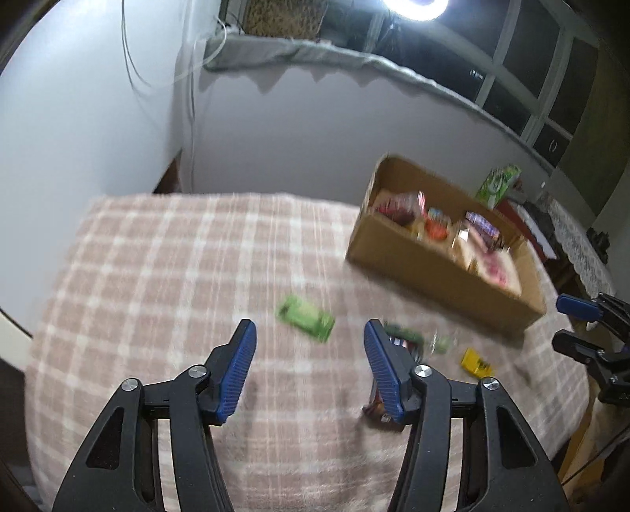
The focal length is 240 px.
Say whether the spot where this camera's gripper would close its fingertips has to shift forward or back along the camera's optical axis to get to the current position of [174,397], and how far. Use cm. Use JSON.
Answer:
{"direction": "back", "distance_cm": 7.1}

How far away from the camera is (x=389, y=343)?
0.097 metres

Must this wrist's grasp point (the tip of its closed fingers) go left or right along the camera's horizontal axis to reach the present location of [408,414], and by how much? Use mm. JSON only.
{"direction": "right", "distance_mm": 32}

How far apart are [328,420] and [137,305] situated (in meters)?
0.181

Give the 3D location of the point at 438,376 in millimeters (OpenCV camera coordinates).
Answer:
(46, 41, 71)

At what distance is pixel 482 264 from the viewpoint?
0.753 feet

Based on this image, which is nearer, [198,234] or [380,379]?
[380,379]

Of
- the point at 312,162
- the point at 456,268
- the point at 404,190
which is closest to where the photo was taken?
the point at 456,268

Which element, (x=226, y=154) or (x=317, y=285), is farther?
(x=226, y=154)

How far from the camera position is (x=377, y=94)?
53.2 centimetres

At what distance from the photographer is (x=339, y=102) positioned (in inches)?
21.60

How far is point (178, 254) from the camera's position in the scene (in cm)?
21.0

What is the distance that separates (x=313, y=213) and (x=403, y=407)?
0.801ft

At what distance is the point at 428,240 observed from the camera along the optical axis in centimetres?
29.4

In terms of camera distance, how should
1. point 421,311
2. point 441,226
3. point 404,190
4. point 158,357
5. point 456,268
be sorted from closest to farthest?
point 158,357 → point 456,268 → point 421,311 → point 441,226 → point 404,190

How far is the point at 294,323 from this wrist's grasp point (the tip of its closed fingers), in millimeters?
64

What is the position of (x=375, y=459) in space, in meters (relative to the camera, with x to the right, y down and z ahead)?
(0.048, 0.145, 0.129)

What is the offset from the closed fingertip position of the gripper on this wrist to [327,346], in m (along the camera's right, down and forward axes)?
(0.013, 0.033, 0.056)

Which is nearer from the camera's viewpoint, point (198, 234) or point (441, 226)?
point (198, 234)

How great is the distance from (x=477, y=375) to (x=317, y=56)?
2.247ft

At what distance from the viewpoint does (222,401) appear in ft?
0.216

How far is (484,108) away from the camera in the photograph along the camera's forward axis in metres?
1.147

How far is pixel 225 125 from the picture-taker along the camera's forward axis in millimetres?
561

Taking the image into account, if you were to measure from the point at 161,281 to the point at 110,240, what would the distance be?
0.312 feet

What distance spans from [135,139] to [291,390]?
1.547 ft

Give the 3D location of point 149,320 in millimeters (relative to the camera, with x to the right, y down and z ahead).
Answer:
(-133, 48, 164)
